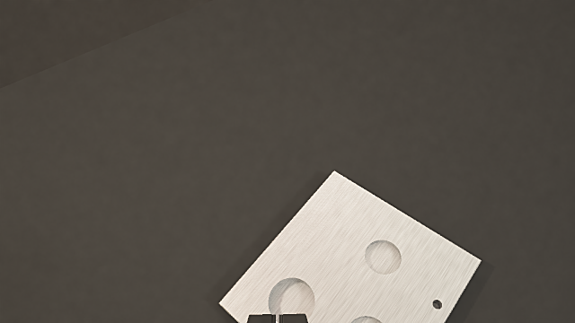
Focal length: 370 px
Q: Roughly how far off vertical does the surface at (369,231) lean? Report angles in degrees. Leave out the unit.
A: 90
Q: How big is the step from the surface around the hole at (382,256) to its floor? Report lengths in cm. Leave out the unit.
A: 0.4
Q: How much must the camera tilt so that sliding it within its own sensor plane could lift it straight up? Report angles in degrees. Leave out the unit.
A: 55
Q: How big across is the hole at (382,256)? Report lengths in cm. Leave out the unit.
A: 2.3
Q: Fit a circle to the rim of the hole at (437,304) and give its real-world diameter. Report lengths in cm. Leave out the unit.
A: 0.6
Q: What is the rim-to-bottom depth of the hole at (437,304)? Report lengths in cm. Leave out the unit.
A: 0.9
